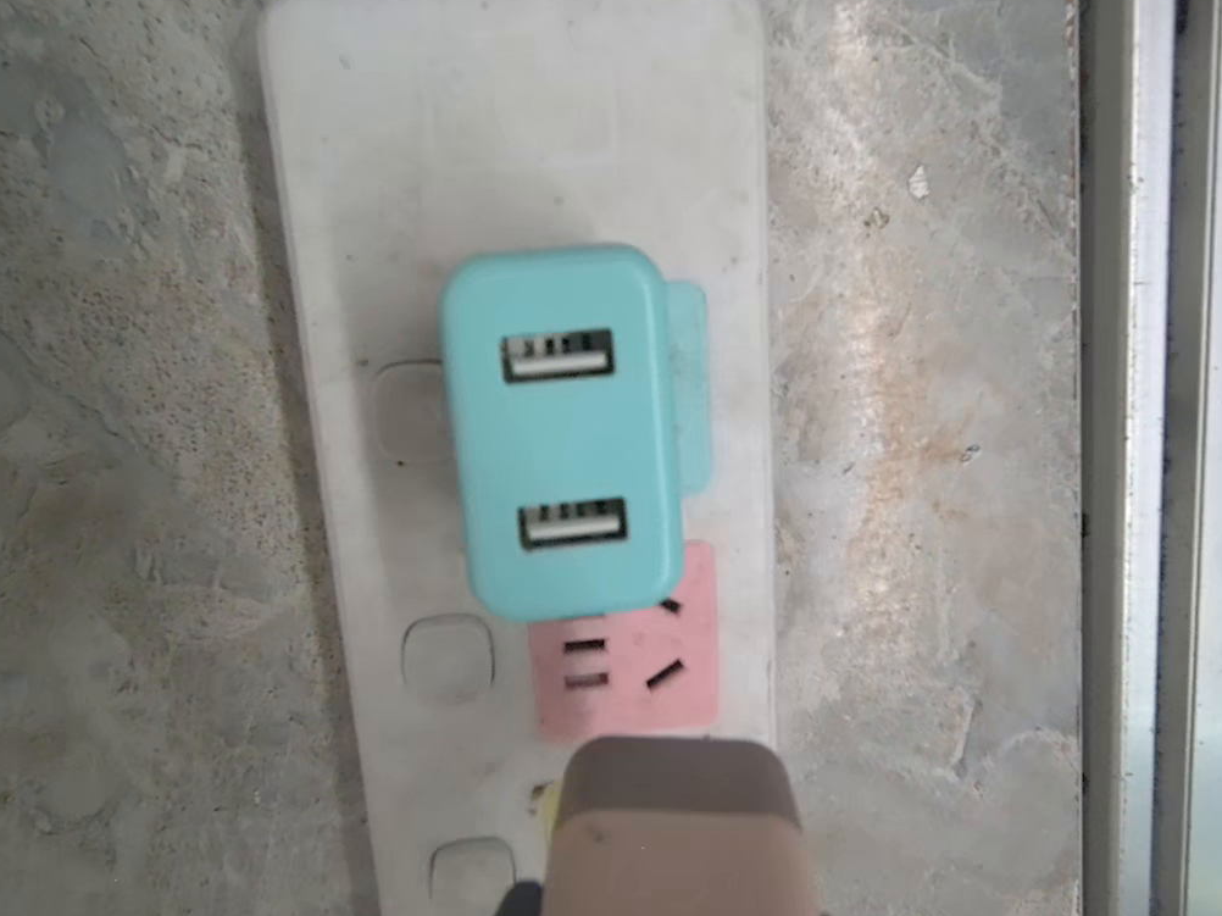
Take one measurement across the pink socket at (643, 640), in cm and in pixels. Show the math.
True span ≈ 3.4 cm
Edge pixels: (531, 651), (718, 634)
Apparent span = √((718 − 531)² + (651 − 634)²) = 188 px
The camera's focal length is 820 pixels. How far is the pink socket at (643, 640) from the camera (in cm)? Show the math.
Depth = focal length × true span ÷ apparent span = 820 × 3.4 ÷ 188 = 14.8 cm
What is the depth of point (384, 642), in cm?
14.3
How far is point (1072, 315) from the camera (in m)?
0.177
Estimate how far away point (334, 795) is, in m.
0.181
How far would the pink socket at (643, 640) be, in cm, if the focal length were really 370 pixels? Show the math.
Depth = focal length × true span ÷ apparent span = 370 × 3.4 ÷ 188 = 6.7 cm
